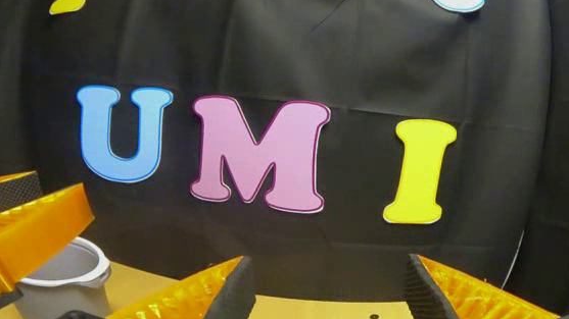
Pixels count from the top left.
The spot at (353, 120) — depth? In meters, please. Around 0.784 m
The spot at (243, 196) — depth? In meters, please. Around 0.836 m
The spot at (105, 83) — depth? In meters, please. Around 0.875 m
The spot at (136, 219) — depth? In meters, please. Around 0.899 m
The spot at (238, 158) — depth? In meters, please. Around 0.829 m
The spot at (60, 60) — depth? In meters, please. Around 0.891 m
